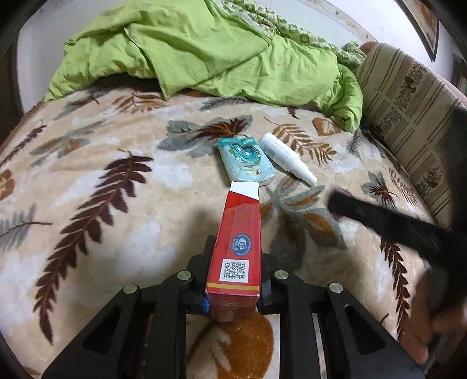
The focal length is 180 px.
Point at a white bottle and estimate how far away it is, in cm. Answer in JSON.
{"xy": [287, 159], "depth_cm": 23.3}
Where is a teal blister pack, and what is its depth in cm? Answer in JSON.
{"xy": [247, 160], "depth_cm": 21.0}
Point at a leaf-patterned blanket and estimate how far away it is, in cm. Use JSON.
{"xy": [117, 146], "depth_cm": 20.4}
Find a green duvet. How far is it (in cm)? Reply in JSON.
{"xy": [204, 49], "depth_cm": 30.2}
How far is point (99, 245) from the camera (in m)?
0.121
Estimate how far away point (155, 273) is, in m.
0.123
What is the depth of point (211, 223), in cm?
16.9
